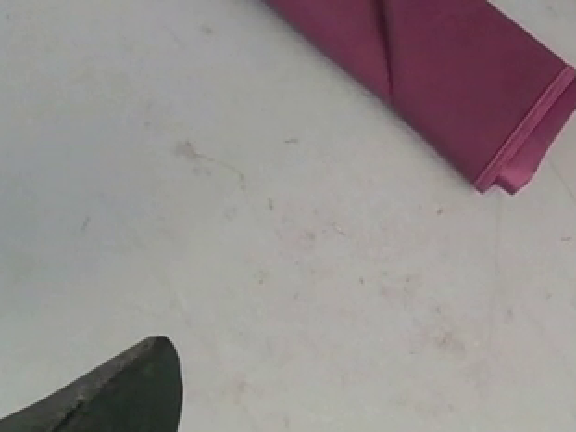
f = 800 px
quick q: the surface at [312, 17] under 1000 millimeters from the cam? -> Yes.
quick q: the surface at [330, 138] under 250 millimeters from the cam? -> No.
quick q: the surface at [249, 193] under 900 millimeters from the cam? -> Yes.
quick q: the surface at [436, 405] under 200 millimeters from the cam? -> No.
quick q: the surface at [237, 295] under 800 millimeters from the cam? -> Yes.
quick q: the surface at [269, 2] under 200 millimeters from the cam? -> No.
